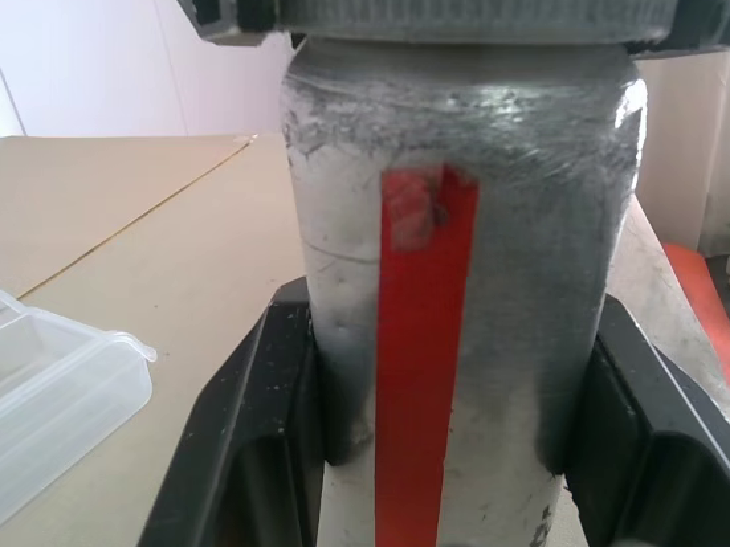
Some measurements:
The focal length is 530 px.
Next: depth of the spot at pixel (76,360) minus depth of the spot at pixel (628,347). [cm] Digits only.
Answer:
13.3
Next: depth of the spot at pixel (106,220) minus depth of the spot at pixel (603,256). [cm] Digits only.
Answer:
38.5
Next: depth of the spot at pixel (665,310) minus depth of the jar @ (461,270). [cm] Digits only.
Answer:
20.3
Give me the range from the camera to the spot at pixel (493,331). [cm] Digits only.
Answer:
6.0
Now find how far the spot at pixel (665,310) is from the jar @ (461,270). [cm] Digits only.
Answer:
24.8
